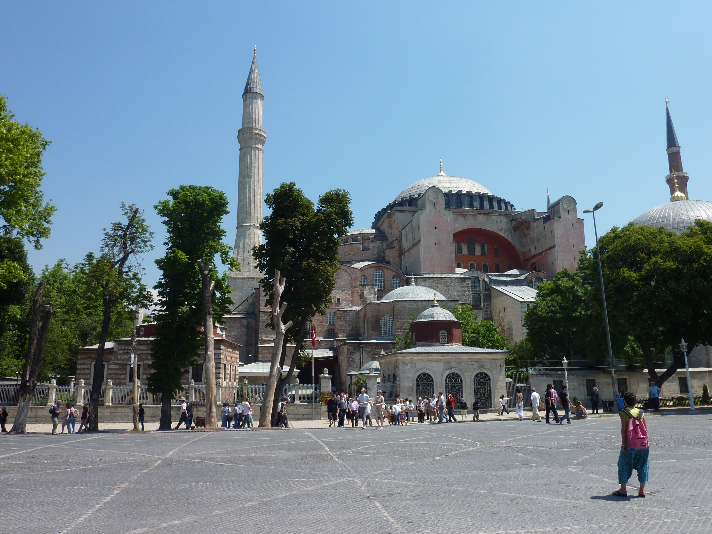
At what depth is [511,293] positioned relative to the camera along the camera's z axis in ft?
140

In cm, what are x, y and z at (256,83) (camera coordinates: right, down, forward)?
(-815, -1496, 4688)

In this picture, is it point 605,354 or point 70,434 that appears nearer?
point 70,434

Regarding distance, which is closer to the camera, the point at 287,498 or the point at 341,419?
the point at 287,498

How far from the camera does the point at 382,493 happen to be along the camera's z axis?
6379 millimetres

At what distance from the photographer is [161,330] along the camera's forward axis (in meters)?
21.1

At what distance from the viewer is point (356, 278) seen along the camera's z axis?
145ft

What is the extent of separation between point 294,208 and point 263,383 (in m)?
10.5

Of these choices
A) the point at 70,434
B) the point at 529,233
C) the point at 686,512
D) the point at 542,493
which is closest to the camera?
the point at 686,512

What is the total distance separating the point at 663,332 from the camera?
80.2 ft

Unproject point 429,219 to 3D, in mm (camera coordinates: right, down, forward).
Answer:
(5937, -3828, 46656)

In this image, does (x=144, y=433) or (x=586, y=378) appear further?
(x=586, y=378)

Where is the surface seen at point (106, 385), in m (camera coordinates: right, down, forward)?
(-10.74, 5.13, 24.75)

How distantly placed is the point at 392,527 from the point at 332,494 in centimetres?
160

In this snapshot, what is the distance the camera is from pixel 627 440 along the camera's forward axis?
5949 mm

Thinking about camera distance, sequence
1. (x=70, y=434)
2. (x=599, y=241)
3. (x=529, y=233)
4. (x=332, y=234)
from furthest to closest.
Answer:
(x=529, y=233), (x=599, y=241), (x=332, y=234), (x=70, y=434)

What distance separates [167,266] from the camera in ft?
68.6

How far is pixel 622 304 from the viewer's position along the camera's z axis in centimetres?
2427

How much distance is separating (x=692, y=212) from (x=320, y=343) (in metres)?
33.9

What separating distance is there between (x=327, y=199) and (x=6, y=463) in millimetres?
14821

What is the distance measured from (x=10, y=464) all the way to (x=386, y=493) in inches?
256

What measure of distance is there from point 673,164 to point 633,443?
6142 cm

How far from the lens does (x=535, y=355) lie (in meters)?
34.6
